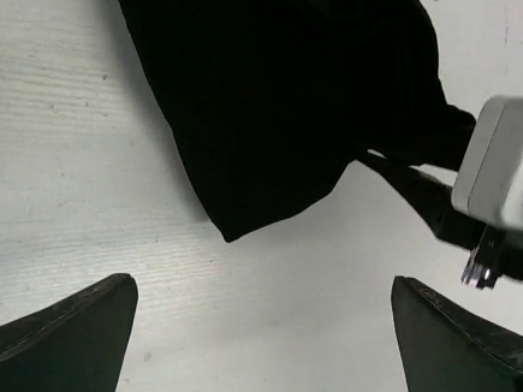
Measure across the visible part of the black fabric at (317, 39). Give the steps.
Physical size ≈ 16.4 cm
Endpoints: (158, 98), (418, 2)
Apparent size = √((418 - 158)² + (98 - 2)²) = 277 px
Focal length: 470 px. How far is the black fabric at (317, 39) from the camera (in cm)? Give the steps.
Depth = focal length · physical size / apparent size = 470 · 16.4 / 277 = 27.8 cm
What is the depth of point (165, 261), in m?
0.315
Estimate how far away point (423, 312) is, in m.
0.117
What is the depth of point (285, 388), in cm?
39.5
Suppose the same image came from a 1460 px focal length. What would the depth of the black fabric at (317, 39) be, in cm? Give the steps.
Depth = focal length · physical size / apparent size = 1460 · 16.4 / 277 = 86.4 cm
